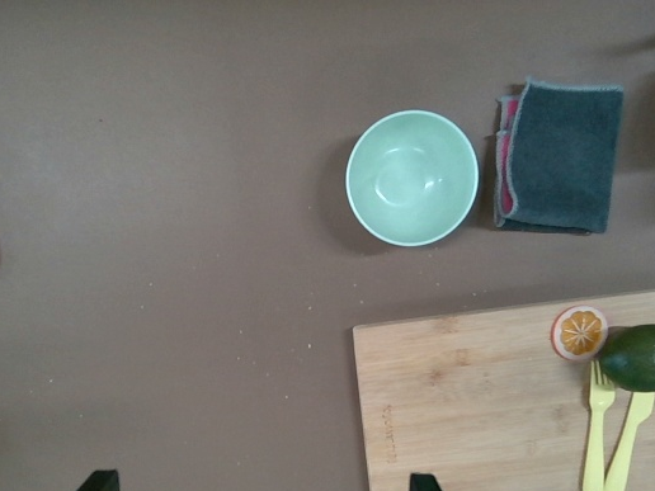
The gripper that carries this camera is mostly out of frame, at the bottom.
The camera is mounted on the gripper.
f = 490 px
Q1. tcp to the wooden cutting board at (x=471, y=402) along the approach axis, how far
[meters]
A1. 0.346 m

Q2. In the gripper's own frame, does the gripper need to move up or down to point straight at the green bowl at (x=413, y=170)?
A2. Up

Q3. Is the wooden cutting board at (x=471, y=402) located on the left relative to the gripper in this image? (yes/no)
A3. No

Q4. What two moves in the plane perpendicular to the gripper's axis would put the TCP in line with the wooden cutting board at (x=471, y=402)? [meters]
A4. Right by 0.194 m, then down by 0.083 m

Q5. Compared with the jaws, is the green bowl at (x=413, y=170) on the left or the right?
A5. Right

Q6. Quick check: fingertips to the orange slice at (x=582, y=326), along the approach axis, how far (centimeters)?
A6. 33.4 cm

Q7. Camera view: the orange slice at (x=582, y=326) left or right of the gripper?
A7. Right

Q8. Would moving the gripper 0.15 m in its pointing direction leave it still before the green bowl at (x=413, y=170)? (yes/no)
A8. Yes

